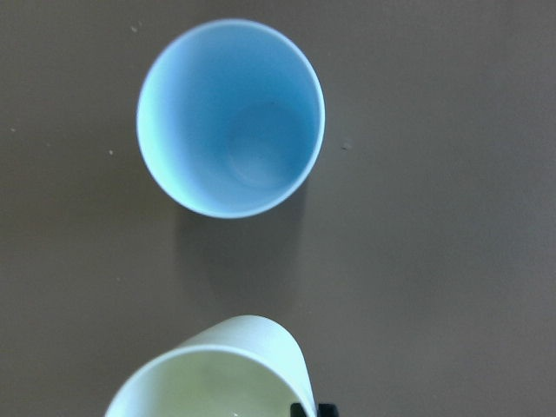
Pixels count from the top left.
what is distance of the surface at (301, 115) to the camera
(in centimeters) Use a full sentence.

The surface at (301, 115) lies at roughly 22.9 cm from the camera.

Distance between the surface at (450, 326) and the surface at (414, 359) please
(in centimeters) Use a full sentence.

The surface at (450, 326) and the surface at (414, 359) sit about 2.8 cm from each other.

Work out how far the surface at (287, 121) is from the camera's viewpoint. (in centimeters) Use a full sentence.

Measured from the camera, the surface at (287, 121) is 23.6 cm away.

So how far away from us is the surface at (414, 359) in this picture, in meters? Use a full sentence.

The z-distance from the camera to the surface at (414, 359) is 0.233 m.

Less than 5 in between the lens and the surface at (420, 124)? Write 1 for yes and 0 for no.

0

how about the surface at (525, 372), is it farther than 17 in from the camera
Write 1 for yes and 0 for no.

0

